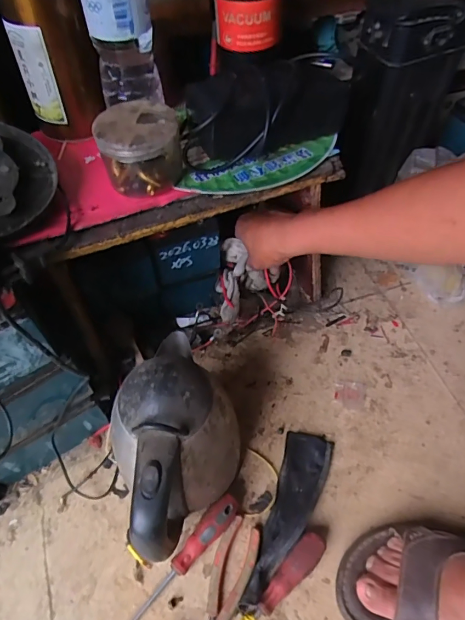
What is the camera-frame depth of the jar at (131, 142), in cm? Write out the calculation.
Edge pixels: (137, 100), (137, 197)
True span parallel to the image plane ~ 10.2 cm
Span in the image = 197 - 100 = 97 px
Focal length ~ 420 px
Distance = focal length * true span / span in the image = 420 * 10.2 / 97 = 44.2 cm
